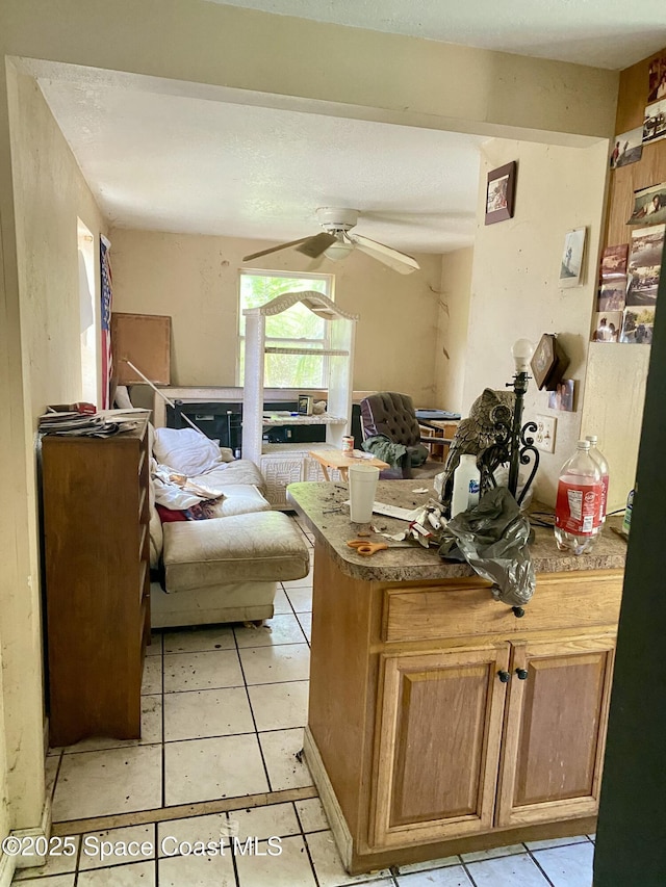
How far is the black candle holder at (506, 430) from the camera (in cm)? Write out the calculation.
Opposite edges: (517, 371), (484, 494)
Physical size ≈ 35.5 cm
Size in pixels = √((517 − 484)² + (494 − 371)²) = 127 px
Focal length ≈ 610 px
Depth = focal length × physical size / size in pixels = 610 × 35.5 / 127 = 170.5 cm
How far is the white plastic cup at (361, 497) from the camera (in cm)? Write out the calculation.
Opposite edges: (362, 463), (362, 524)
Physical size ≈ 17.5 cm
Size in pixels = 524 − 463 = 61 px
Depth = focal length × physical size / size in pixels = 610 × 17.5 / 61 = 175.0 cm
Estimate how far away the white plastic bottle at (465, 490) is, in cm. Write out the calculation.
Opposite edges: (469, 454), (463, 512)
Physical size ≈ 15.8 cm
Size in pixels = √((469 − 463)² + (512 − 454)²) = 58 px
Depth = focal length × physical size / size in pixels = 610 × 15.8 / 58 = 166.2 cm
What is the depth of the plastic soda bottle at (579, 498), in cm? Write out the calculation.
Opposite edges: (583, 440), (575, 555)
Physical size ≈ 30.9 cm
Size in pixels = √((583 − 575)² + (555 − 440)²) = 115 px
Depth = focal length × physical size / size in pixels = 610 × 30.9 / 115 = 163.9 cm
